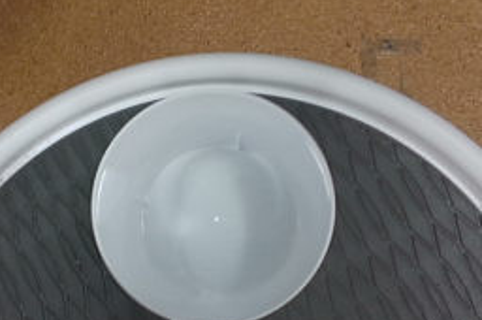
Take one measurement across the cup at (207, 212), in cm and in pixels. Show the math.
Actual span ≈ 7.2 cm
Edges: (124, 289), (301, 126)
Apparent span = √((301 - 124)² + (289 - 126)²) = 241 px
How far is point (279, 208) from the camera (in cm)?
24.0
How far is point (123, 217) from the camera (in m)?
0.208
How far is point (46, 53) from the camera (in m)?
0.457
